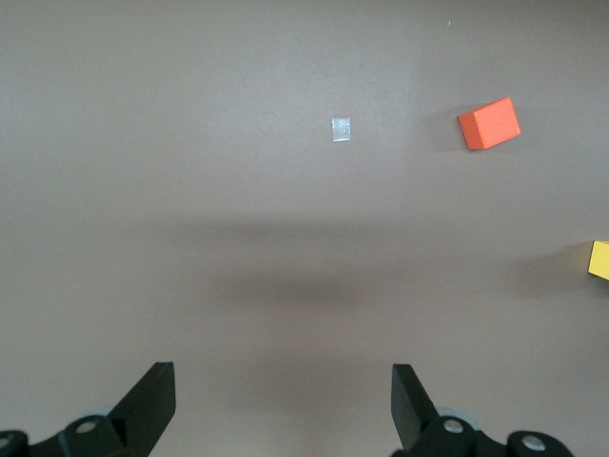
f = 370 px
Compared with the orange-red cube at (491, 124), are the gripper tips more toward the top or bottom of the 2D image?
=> bottom
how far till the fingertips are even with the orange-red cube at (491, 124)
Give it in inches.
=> 13 inches
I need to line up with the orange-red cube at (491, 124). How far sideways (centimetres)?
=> 24 centimetres to the right
